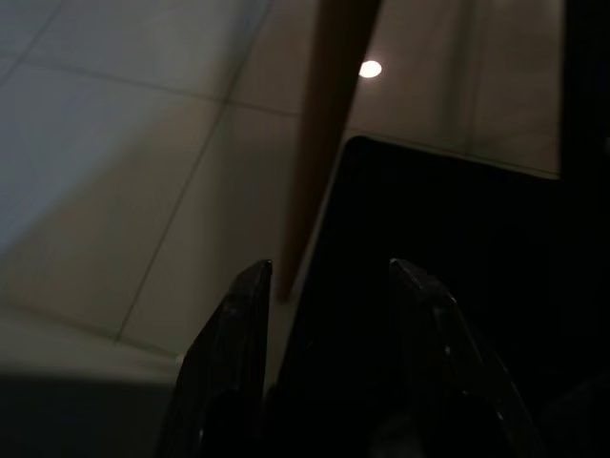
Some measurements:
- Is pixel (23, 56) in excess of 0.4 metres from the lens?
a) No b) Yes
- b
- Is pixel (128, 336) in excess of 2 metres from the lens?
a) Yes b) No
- b
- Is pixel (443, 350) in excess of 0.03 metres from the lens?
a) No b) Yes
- b
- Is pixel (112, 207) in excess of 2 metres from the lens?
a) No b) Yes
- a
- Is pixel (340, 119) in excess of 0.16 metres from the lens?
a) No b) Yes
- b
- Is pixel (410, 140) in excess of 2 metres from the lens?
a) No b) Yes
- a
